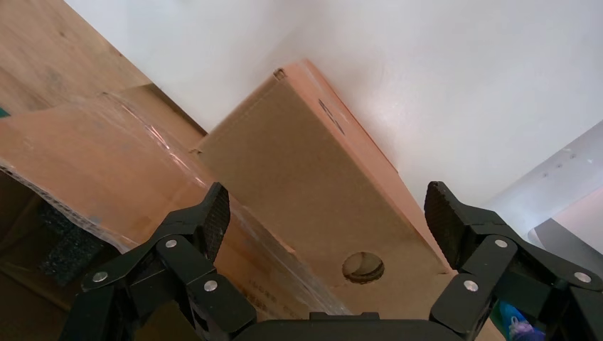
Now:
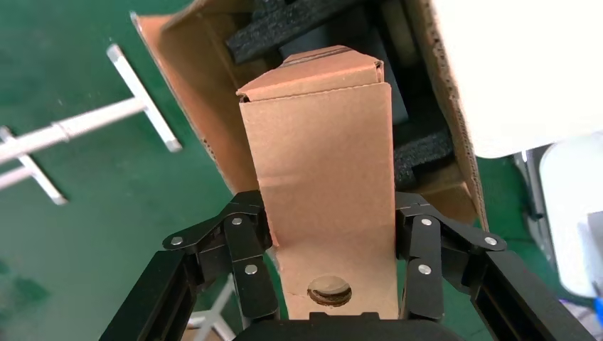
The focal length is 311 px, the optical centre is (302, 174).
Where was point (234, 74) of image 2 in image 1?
[62, 299]
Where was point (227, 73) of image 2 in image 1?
[49, 305]
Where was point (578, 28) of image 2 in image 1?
[391, 130]
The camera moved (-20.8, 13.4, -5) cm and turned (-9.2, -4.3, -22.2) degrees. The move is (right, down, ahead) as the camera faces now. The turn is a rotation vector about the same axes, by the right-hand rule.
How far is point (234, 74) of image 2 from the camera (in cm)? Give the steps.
Match in image 1: (62, 299)
Lens distortion: small
Corrected for the turn = (62, 299) rotated by (9.2, 4.3, 22.2) degrees = (85, 154)
Shift in x = 85 - 234 = -149 px
Pixels from centre = 85 - 302 = -217 px
Depth = (focal length * move right - pixels from centre * move ahead) / shift = (311 * (-20.8) - (-217) * (-5)) / (-149) = (-6468.8 - 1085) / (-149) = -7553.8 / (-149) = 50.7 cm
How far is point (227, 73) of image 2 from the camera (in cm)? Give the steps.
Match in image 1: (49, 305)
Lens distortion: small
Corrected for the turn = (49, 305) rotated by (9.2, 4.3, 22.2) degrees = (73, 155)
Shift in x = 73 - 227 = -154 px
Pixels from centre = 73 - 302 = -229 px
Depth = (focal length * move right - pixels from centre * move ahead) / shift = (311 * (-20.8) - (-229) * (-5)) / (-154) = (-6468.8 - 1145) / (-154) = -7613.8 / (-154) = 49.4 cm
